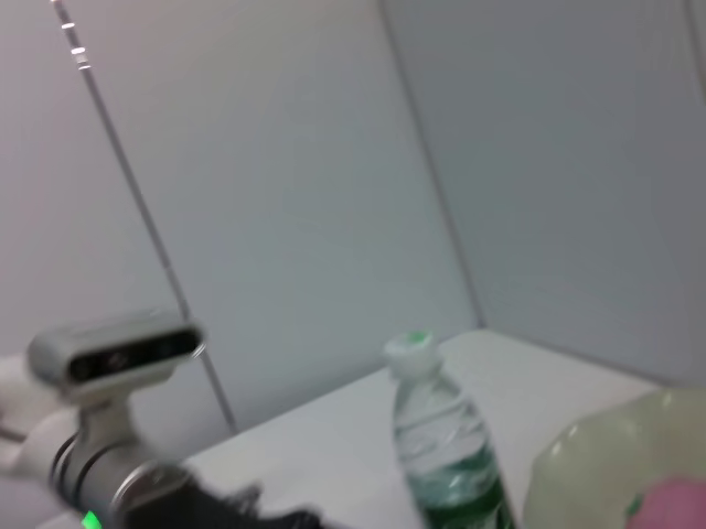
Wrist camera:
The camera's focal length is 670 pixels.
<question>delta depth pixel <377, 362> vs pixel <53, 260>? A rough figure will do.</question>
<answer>140 millimeters.</answer>
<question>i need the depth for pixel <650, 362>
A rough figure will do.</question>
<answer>622 millimeters.</answer>
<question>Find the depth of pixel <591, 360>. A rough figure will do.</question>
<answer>704 millimeters.</answer>
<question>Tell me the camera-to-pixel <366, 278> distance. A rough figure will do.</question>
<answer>841 millimeters.</answer>
